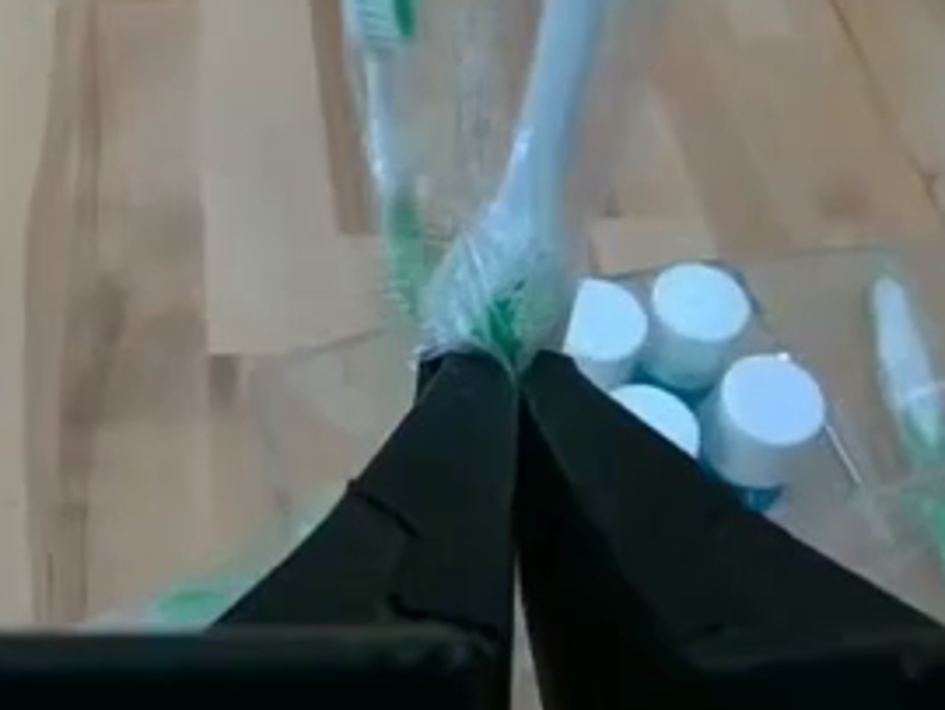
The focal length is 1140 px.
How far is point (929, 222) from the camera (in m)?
0.409
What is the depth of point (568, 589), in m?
0.080
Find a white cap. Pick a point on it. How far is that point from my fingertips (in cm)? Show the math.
Where the fingertips would meet: pixel (511, 398), depth ~ 11.0 cm
White cap: pixel (764, 414), depth ~ 24.1 cm
Ahead = object depth - fingertip depth = 24.1 - 11.0 = 13.1 cm
Right of the fingertips ~ 6.6 cm
Down from the fingertips ~ 2.7 cm
Distance = sqrt(ahead**2 + right**2 + down**2) = sqrt(13.1**2 + 6.6**2 + 2.7**2) = 14.9 cm
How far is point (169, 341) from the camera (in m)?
0.355
